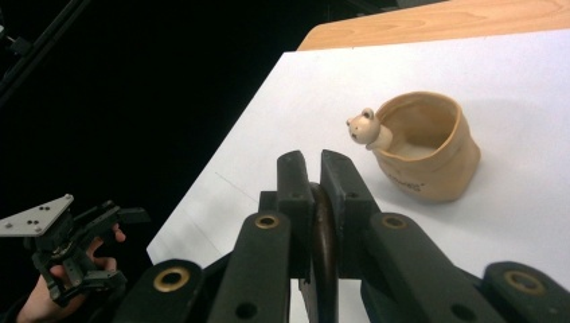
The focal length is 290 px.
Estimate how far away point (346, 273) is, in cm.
8.2
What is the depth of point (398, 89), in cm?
37.2
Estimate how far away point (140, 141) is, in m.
1.052
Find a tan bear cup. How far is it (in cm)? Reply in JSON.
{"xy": [416, 133], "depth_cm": 29.2}
